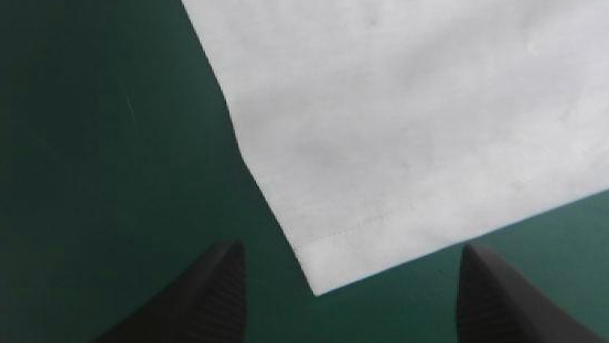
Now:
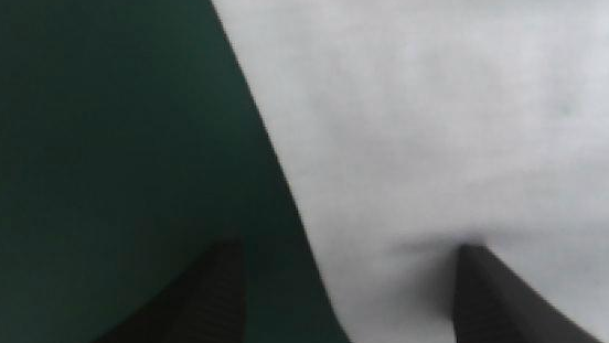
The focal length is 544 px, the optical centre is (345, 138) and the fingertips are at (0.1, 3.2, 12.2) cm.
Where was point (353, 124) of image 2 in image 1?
[253, 37]
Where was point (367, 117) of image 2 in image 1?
[262, 32]
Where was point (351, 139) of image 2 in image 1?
[253, 47]
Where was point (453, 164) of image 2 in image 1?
[315, 60]
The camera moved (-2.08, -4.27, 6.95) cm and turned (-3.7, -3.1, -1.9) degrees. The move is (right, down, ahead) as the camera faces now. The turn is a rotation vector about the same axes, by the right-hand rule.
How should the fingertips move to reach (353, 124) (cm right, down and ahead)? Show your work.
In image 1: (253, 37)
Lens distortion: small
Without the rotation = (253, 37) rotated by (3.7, 3.1, 1.9) degrees = (286, -1)
Disparity in y = -1 - 124 = -125 px
Pixels from centre = -1 - 138 = -139 px
Depth = (focal length * move down - pixels from centre * move ahead) / disparity = (544 * (-4.27) - (-139) * 6.95) / (-125) = (-2322.88 - (-966.05)) / (-125) = -1356.83 / (-125) = 10.9 cm
Right of the camera = (x - centre x) * depth / focal length = (353 - 345) * 10.9 / 544 = 0.2 cm
Down from the camera = (y - centre y) * depth / focal length = (124 - 138) * 10.9 / 544 = -0.3 cm
Offset = (right, down, depth) - fingertips = (0.2, -0.3, 10.9) - (0.1, 3.2, 12.2) = (0.1, -3.5, -1.3) cm
Between the fingers? no
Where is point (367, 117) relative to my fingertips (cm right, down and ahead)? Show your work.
In image 1: (262, 32)
Lens distortion: small
Without the rotation = (262, 32) rotated by (3.7, 3.1, 1.9) degrees = (295, -6)
Disparity in y = -6 - 117 = -123 px
Pixels from centre = -6 - 138 = -144 px
Depth = (focal length * move down - pixels from centre * move ahead) / disparity = (544 * (-4.27) - (-144) * 6.95) / (-123) = (-2322.88 - (-1000.8)) / (-123) = -1322.08 / (-123) = 10.7 cm
Right of the camera = (x - centre x) * depth / focal length = (367 - 345) * 10.7 / 544 = 0.4 cm
Down from the camera = (y - centre y) * depth / focal length = (117 - 138) * 10.7 / 544 = -0.4 cm
Offset = (right, down, depth) - fingertips = (0.4, -0.4, 10.7) - (0.1, 3.2, 12.2) = (0.3, -3.6, -1.5) cm
Between the fingers? no
